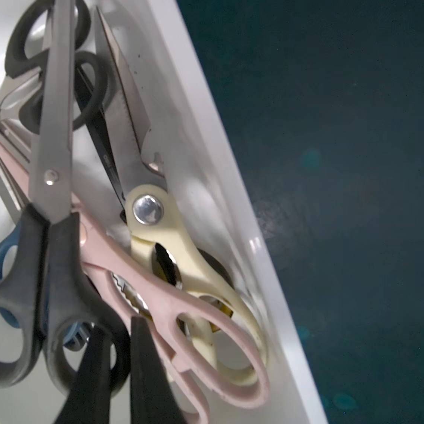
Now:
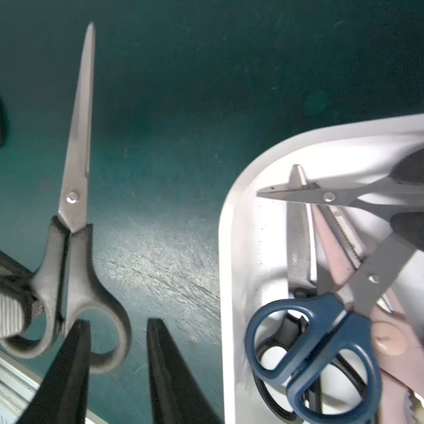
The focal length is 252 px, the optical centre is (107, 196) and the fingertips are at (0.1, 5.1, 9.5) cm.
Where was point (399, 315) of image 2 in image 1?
[77, 205]
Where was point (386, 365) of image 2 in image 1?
[84, 256]
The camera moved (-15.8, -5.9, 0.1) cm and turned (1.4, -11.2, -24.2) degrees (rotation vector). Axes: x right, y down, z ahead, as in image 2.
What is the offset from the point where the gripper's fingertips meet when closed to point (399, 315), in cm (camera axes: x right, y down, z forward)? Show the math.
Match in image 1: (77, 205)
Lens distortion: small
With the camera's turn undone = (77, 205) rotated by (-1.4, 11.2, 24.2) degrees = (123, 208)
Disparity in x = 123 - 399 = -276 px
Pixels from centre = 123 - 107 = 16 px
Depth = (focal length × move right - pixels from centre × move ahead) / disparity = (252 × (-15.8) - 16 × 0.1) / (-276) = (-3981.6 - 1.6) / (-276) = -3983.2 / (-276) = 14.4 cm
Right of the camera ≈ 16.8 cm
Down from the camera ≈ 6.4 cm
From the fingertips = (right, down, depth) - fingertips = (16.8, 6.4, 14.4) - (0.1, 5.1, 9.5) = (16.7, 1.3, 4.9) cm
Is that point where the fingertips would close? no
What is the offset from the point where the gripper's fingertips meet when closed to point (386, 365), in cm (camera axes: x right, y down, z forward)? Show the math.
Match in image 1: (84, 256)
Lens distortion: small
With the camera's turn undone = (84, 256) rotated by (-1.4, 11.2, 24.2) degrees = (108, 257)
Disparity in x = 108 - 386 = -278 px
Pixels from centre = 108 - 107 = 1 px
Depth = (focal length × move right - pixels from centre × move ahead) / disparity = (252 × (-15.8) - 1 × 0.1) / (-278) = (-3981.6 - 0.1) / (-278) = -3981.7 / (-278) = 14.3 cm
Right of the camera ≈ 15.9 cm
Down from the camera ≈ 9.0 cm
From the fingertips = (right, down, depth) - fingertips = (15.9, 9.0, 14.3) - (0.1, 5.1, 9.5) = (15.8, 3.9, 4.8) cm
Is that point where the fingertips would close? no
